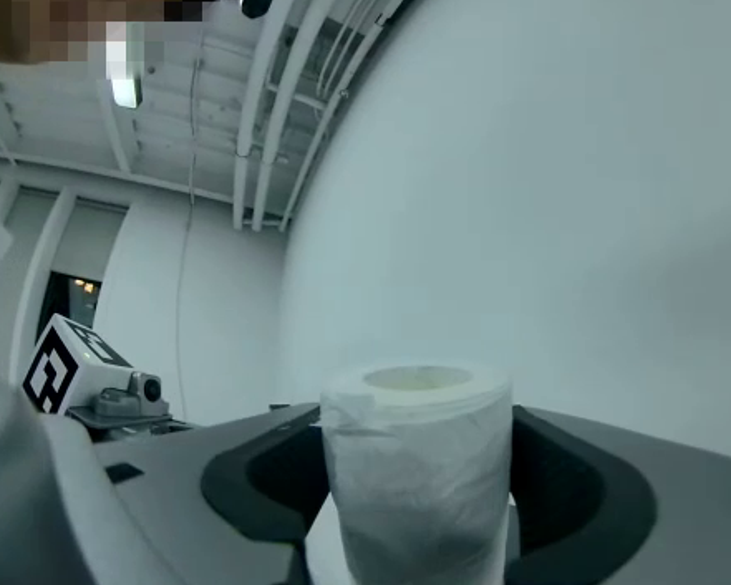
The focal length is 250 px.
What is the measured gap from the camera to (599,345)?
0.13 metres

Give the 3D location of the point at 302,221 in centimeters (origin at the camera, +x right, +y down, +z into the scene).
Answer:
(-45.5, -49.6, 175.9)

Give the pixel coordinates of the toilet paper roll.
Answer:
(416,526)

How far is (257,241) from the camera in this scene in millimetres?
2535

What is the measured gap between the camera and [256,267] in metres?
2.44

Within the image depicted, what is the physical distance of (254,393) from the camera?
6.701ft

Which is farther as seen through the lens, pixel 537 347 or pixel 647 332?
pixel 537 347

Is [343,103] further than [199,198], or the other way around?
[199,198]

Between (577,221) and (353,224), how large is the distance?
22.35 inches

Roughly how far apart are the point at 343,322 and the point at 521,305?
465 millimetres

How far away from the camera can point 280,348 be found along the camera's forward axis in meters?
1.77

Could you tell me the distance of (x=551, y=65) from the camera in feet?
0.57

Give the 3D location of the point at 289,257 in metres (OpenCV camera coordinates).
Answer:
(-0.643, -0.285, 2.114)

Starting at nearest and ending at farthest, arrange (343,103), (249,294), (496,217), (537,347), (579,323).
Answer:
(579,323), (537,347), (496,217), (343,103), (249,294)

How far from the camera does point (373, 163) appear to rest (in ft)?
2.04

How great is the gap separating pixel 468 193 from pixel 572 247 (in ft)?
0.53

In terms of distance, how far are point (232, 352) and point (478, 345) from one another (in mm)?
2301

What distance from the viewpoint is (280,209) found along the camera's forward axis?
100.60 inches
